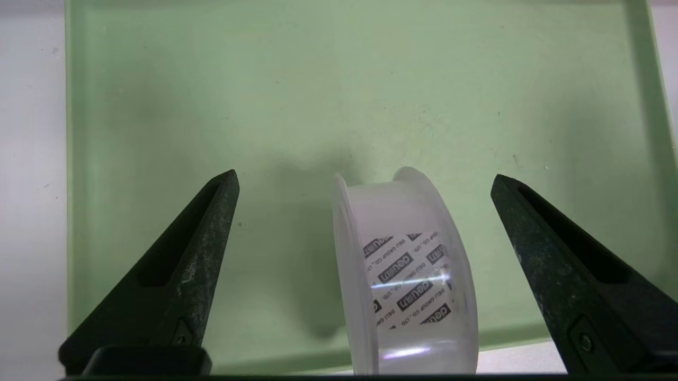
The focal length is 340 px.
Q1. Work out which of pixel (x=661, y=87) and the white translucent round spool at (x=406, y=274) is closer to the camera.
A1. the white translucent round spool at (x=406, y=274)

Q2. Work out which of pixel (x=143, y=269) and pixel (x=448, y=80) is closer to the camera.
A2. pixel (x=143, y=269)

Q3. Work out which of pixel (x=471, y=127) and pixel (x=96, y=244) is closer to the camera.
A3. pixel (x=96, y=244)

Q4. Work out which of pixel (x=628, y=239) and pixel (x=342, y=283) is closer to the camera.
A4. pixel (x=342, y=283)

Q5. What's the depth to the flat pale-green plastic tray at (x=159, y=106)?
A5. approximately 20.8 cm

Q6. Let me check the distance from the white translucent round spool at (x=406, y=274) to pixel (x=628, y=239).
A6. approximately 21.7 cm

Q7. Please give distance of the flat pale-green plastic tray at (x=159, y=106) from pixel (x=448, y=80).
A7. approximately 18.7 cm

